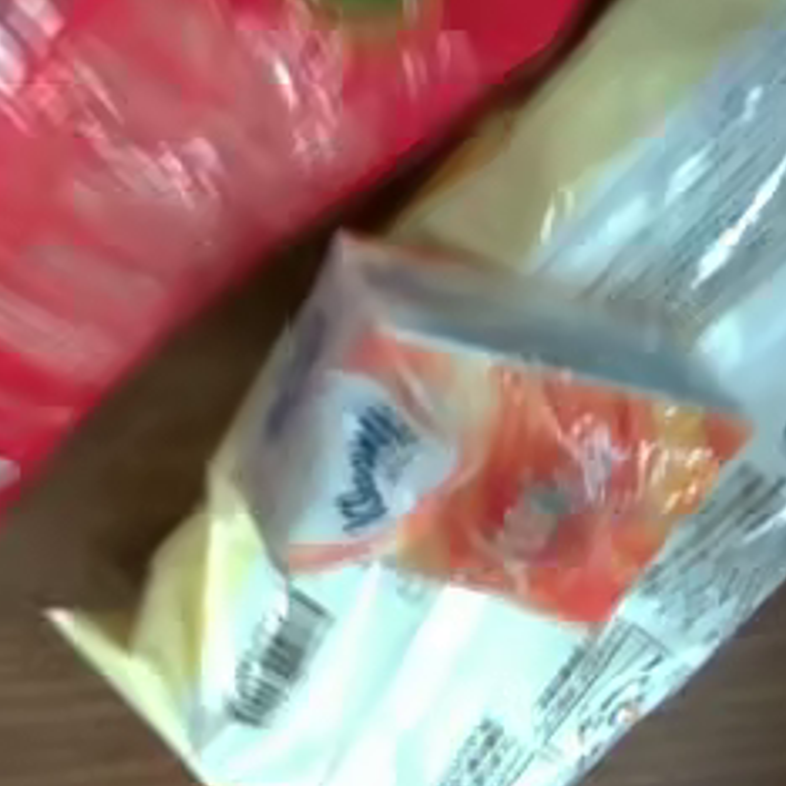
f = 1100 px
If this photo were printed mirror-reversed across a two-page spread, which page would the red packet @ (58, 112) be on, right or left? right
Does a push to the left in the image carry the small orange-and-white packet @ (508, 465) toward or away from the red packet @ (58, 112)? toward
